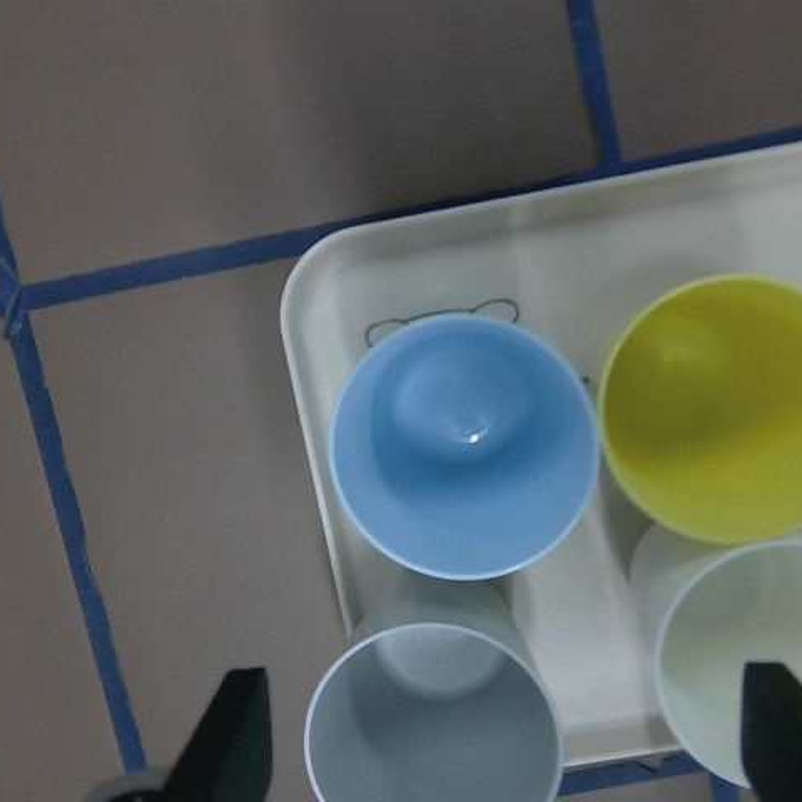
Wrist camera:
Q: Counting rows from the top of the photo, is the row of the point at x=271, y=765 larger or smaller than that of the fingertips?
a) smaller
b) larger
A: b) larger
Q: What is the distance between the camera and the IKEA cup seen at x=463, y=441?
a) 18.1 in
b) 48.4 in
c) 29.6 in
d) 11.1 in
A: d) 11.1 in
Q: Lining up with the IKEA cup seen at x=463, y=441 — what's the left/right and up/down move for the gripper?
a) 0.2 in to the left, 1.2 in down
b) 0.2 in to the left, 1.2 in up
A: b) 0.2 in to the left, 1.2 in up
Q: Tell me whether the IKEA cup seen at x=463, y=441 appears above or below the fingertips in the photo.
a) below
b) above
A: b) above
